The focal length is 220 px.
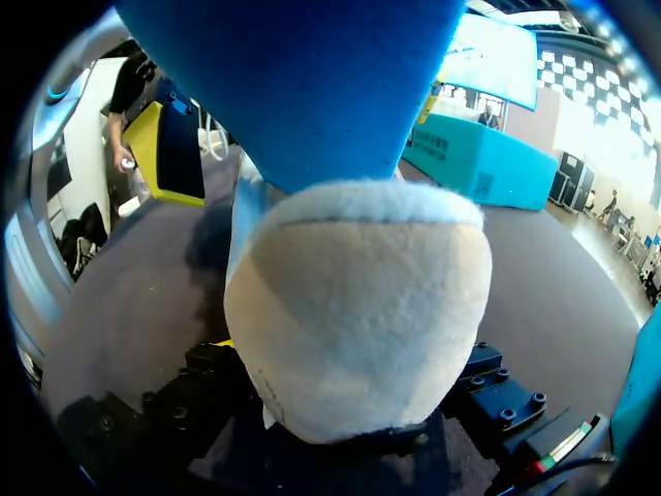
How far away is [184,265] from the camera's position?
0.597 feet

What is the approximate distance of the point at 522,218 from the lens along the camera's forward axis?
1.027ft

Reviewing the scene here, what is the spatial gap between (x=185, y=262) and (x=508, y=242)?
0.404 meters

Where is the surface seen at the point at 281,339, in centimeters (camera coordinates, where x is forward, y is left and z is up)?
(4.5, 1.4, -1.9)

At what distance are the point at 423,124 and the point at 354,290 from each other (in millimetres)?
493

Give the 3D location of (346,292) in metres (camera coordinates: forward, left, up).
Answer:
(0.042, 0.000, -0.008)

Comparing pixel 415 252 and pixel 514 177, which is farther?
pixel 514 177

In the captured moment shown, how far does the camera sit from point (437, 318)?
44mm

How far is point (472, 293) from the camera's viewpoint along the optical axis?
0.044 m

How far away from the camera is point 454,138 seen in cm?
31.0

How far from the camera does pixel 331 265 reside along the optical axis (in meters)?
0.042

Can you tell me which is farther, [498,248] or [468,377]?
[498,248]

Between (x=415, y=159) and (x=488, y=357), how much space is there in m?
0.494

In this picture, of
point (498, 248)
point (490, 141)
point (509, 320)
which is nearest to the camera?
point (509, 320)

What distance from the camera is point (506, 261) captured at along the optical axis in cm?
20.9

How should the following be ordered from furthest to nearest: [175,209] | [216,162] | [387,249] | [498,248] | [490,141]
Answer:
[216,162] > [175,209] > [490,141] > [498,248] > [387,249]

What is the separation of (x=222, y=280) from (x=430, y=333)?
18.0 cm

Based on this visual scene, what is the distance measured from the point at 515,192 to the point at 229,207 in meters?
0.514

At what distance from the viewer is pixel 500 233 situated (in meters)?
0.261

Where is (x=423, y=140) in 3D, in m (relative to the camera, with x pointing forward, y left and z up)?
(0.413, -0.175, 0.253)

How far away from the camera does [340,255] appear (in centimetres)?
4.2

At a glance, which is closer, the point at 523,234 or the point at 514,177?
the point at 523,234
